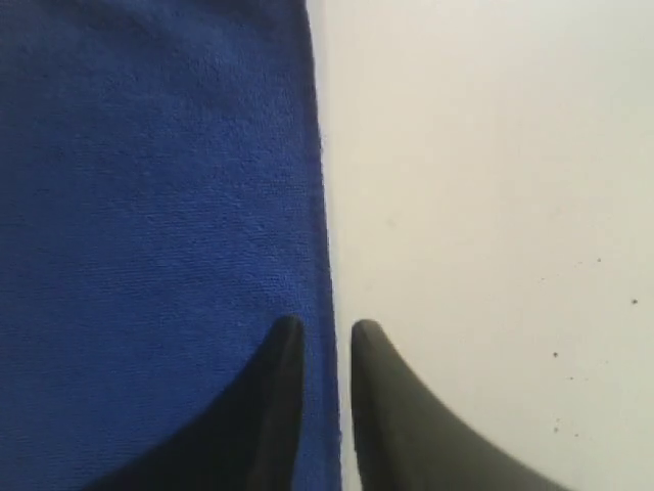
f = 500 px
Prompt: How far away from the viewer does point (177, 413) sit?
(A) 11.3 inches (B) 3.3 inches (C) 6.1 inches (D) 1.8 inches
Response: C

Prompt: What's the difference between how far point (543, 274) is and how far point (114, 83) is from the camera?
(A) 0.7 inches (B) 1.3 inches
Response: B

Prompt: How far is point (42, 81) away from point (177, 413)?
(A) 4.2 inches (B) 2.8 inches
Response: A

Prompt: From the camera's point of view, which is nearer: point (494, 401) or point (42, 81)?
(A) point (42, 81) (B) point (494, 401)
Response: A

Prompt: From point (114, 83), how far is point (543, 274)?
(A) 6.3 inches (B) 2.3 inches (C) 3.8 inches
Response: A

Prompt: Tell me the distance between the camera and point (635, 21).
(A) 16.0 inches (B) 7.6 inches
Response: B

Prompt: At what distance from the camera does point (108, 178) appear?
(A) 10.4 inches (B) 6.0 inches
Response: B

